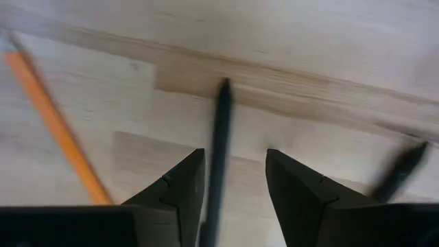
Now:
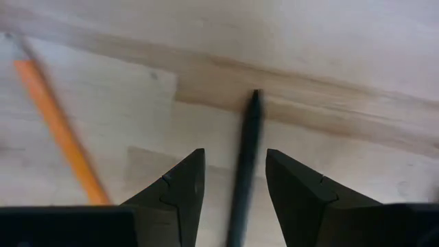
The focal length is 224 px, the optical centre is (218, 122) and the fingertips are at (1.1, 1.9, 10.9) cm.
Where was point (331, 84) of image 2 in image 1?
[292, 73]
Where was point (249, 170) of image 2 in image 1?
[223, 151]
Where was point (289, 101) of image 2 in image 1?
[255, 88]
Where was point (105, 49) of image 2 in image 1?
[89, 42]
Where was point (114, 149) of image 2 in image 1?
[101, 133]
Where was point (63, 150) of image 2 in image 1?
[55, 136]
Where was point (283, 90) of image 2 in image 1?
[250, 78]
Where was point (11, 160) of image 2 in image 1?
[8, 147]
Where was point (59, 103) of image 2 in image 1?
[48, 91]
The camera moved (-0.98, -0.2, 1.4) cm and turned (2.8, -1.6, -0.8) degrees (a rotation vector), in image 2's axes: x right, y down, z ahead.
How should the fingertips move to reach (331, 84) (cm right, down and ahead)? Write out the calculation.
Same point in image 1: (292, 73)
Lens distortion: small
Without the rotation = (292, 73) rotated by (-2.8, 1.6, 0.8) degrees = (299, 85)
Disparity in x = 299 - 331 = -32 px
Pixels from centre = 299 - 218 = 81 px
Depth = (focal length × move right - pixels from centre × move ahead) / disparity = (224 × (-0.98) - 81 × 1.4) / (-32) = (-219.52 - 113.4) / (-32) = -332.92 / (-32) = 10.4 cm
Right of the camera = (x - centre x) × depth / focal length = (331 - 218) × 10.4 / 224 = 5.2 cm
Down from the camera = (y - centre y) × depth / focal length = (84 - 122) × 10.4 / 224 = -1.8 cm
Offset = (right, down, depth) - fingertips = (5.2, -1.8, 10.4) - (1.1, 1.9, 10.9) = (4.1, -3.7, -0.5) cm
If I closed now, would that point be between the fingertips? no
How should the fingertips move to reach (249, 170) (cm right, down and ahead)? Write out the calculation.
Same point in image 1: (223, 151)
Lens distortion: small
Without the rotation = (223, 151) rotated by (-2.8, 1.6, 0.8) degrees = (229, 162)
Disparity in x = 229 - 249 = -20 px
Pixels from centre = 229 - 218 = 11 px
Depth = (focal length × move right - pixels from centre × move ahead) / disparity = (224 × (-0.98) - 11 × 1.4) / (-20) = (-219.52 - 15.4) / (-20) = -234.92 / (-20) = 11.7 cm
Right of the camera = (x - centre x) × depth / focal length = (249 - 218) × 11.7 / 224 = 1.6 cm
Down from the camera = (y - centre y) × depth / focal length = (170 - 122) × 11.7 / 224 = 2.5 cm
Offset = (right, down, depth) - fingertips = (1.6, 2.5, 11.7) - (1.1, 1.9, 10.9) = (0.5, 0.6, 0.8) cm
If I closed now, would that point be between the fingertips? maybe
